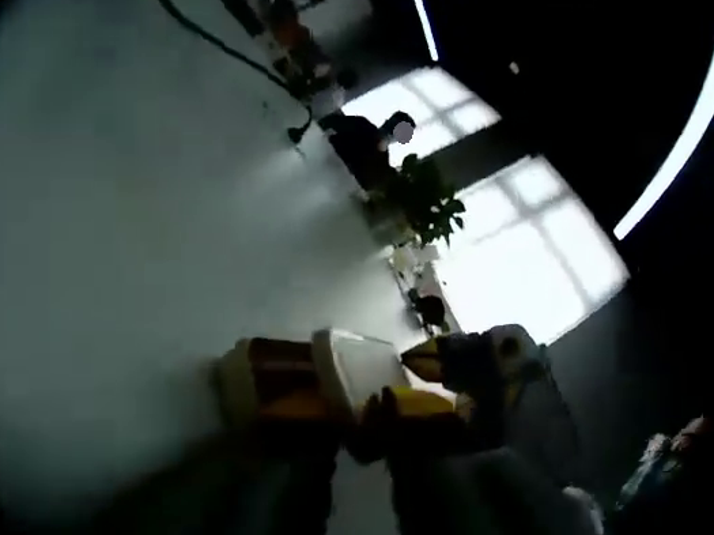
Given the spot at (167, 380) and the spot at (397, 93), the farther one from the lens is the spot at (397, 93).
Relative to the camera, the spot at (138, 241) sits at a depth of 0.10 m.
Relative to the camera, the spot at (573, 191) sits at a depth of 2.31 m.
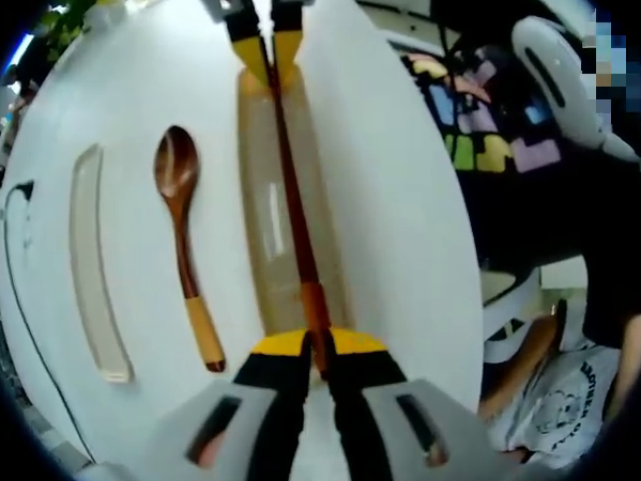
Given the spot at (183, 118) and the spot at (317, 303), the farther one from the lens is the spot at (183, 118).
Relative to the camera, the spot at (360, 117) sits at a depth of 0.16 m.
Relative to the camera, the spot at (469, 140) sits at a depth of 0.19 m.
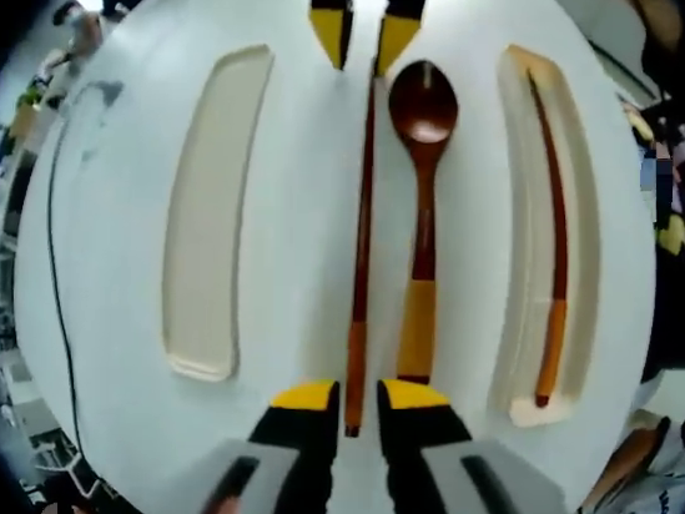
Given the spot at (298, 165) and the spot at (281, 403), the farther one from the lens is the spot at (298, 165).
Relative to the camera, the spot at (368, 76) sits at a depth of 0.14 m.
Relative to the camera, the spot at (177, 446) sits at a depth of 0.13 m.
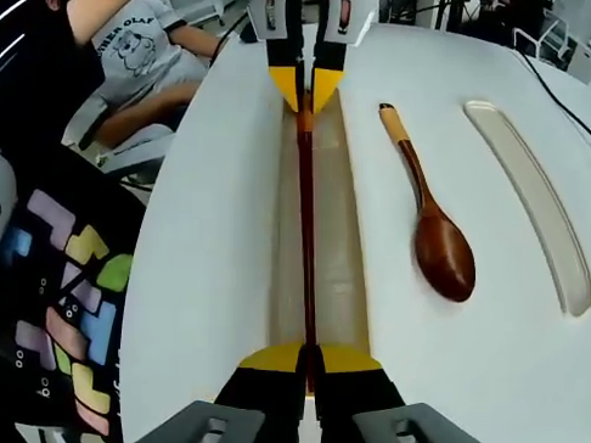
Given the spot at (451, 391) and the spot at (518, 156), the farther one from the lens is the spot at (518, 156).
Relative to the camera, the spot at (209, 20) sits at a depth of 1.77 m.
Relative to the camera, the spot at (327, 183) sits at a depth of 0.18 m.
